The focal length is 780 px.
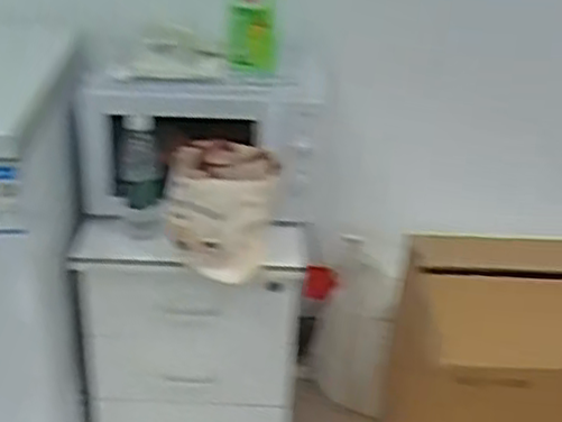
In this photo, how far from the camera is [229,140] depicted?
52.34 inches

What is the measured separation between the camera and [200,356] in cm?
145.5

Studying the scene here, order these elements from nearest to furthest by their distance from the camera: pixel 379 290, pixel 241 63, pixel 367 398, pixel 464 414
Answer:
pixel 464 414 < pixel 241 63 < pixel 379 290 < pixel 367 398

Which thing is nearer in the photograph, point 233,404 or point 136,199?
point 136,199

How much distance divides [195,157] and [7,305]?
0.387 meters

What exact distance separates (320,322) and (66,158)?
0.740 metres

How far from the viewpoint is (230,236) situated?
1265 millimetres

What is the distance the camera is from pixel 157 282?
4.456ft

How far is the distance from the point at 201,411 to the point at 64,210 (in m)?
0.475

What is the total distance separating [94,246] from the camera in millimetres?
1424

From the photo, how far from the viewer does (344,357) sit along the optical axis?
1862mm

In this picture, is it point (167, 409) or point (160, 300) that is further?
point (167, 409)

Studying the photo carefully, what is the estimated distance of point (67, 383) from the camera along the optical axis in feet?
4.728

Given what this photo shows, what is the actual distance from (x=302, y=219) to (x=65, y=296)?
1.460ft

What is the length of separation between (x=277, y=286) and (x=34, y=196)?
443 millimetres

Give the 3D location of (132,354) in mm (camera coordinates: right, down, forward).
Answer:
(-277, 267, 1462)

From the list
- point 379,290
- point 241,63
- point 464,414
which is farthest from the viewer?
point 379,290

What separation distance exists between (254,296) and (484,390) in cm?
40.9

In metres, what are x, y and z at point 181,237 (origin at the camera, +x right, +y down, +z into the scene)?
(-0.164, 0.043, 1.286)

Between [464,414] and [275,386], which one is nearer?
[464,414]

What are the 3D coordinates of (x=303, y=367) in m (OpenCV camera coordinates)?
(0.054, 0.377, 1.891)

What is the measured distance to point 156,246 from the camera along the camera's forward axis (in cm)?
131.3

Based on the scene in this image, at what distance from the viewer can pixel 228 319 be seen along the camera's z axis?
1.396 metres
